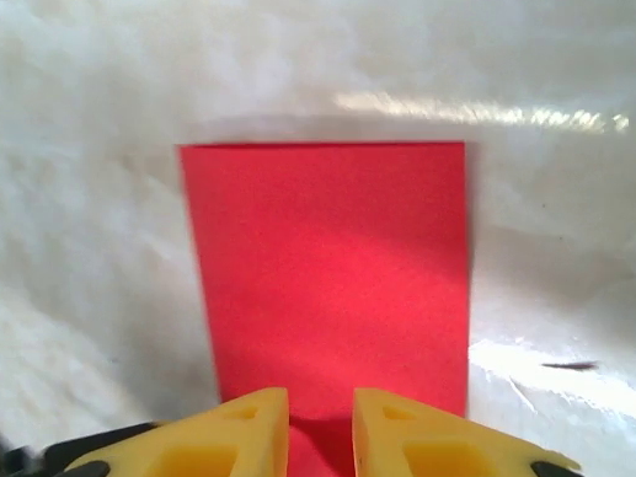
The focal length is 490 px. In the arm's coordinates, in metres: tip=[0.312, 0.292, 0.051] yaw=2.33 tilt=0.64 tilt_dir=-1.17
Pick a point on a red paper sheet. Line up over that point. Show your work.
Red paper sheet: at (331, 246)
Where the gripper would land: (417, 326)
Gap right in the picture ≈ -0.027 m
Gap up in the picture ≈ 0.018 m
Picture right, in the arm's axes = (cos(yaw), sin(yaw)) = (cos(2.33), sin(2.33)) = (-0.688, 0.725)
Picture up, in the arm's axes = (-sin(yaw), cos(yaw)) = (-0.725, -0.688)
Move = gap right · picture right + gap up · picture up = -0.027 · (-0.688, 0.725) + 0.018 · (-0.725, -0.688) = (0.006, -0.032) m
Target = tip + move = (0.312, 0.292) + (0.006, -0.032) = (0.318, 0.260) m
Distance to move = √(0.006² + (-0.032)²) = 0.033 m
Lined up before moving (within 0.02 m)? 0.033 ≥ 0.02, so no
